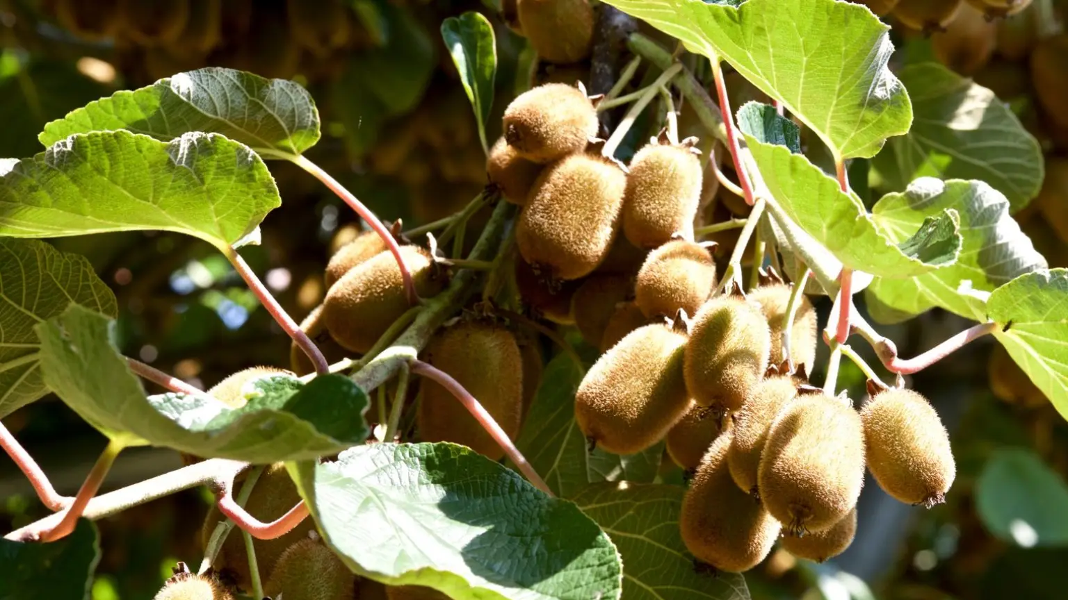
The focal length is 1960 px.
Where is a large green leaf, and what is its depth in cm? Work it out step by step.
Position in the image: (195, 417)
Edges: (43, 366), (361, 441)
Size in the image = sqrt((361 - 43)^2 + (441 - 366)^2) = 327 px
Real size: about 11.5 cm
Depth = focal length * real size / size in the image = 1960 * 11.5 / 327 = 68.9 cm
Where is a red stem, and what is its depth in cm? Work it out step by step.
Position in the image: (484, 421)
Edges: (419, 360), (551, 493)
Size in the image = sqrt((551 - 419)^2 + (493 - 360)^2) = 187 px
Real size: about 7.8 cm
Depth = focal length * real size / size in the image = 1960 * 7.8 / 187 = 81.8 cm
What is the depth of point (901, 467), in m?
0.792
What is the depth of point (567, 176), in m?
0.870
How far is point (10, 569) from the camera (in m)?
0.721
